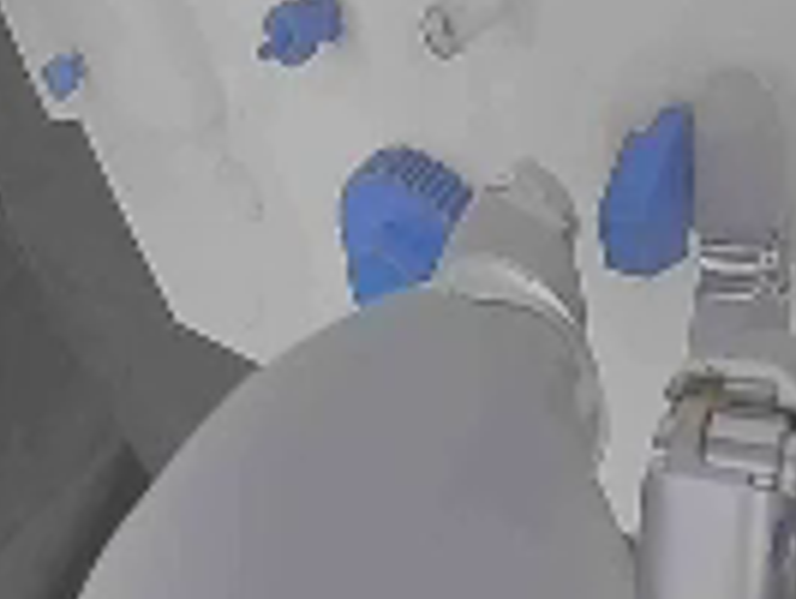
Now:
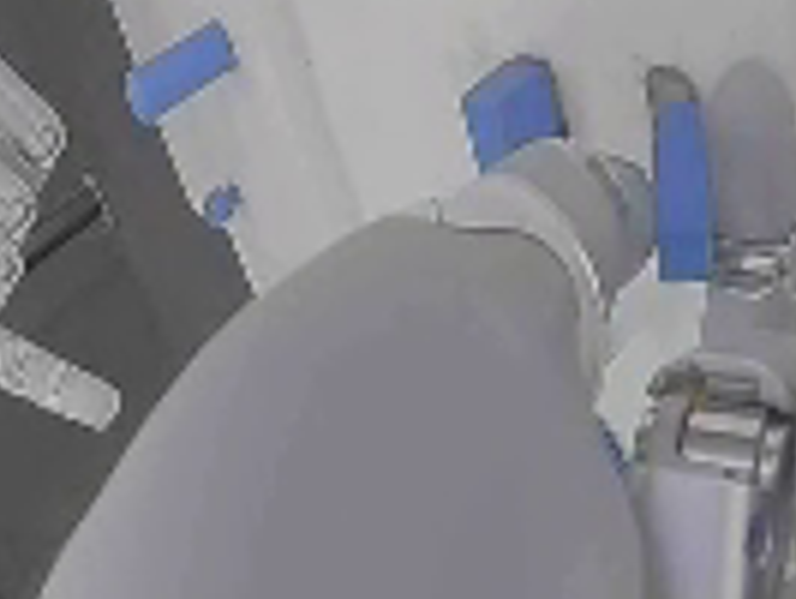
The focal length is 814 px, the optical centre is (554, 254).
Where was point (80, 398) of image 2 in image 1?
out of view
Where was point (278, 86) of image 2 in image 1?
out of view
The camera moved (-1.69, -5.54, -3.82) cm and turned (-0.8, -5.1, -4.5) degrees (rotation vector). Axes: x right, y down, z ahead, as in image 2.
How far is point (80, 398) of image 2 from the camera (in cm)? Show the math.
Match in image 1: out of view, so can't triangulate
Depth by eye ≈ 30.4 cm
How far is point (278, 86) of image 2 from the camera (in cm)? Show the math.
Match in image 1: out of view, so can't triangulate
Depth by eye ≈ 25.4 cm
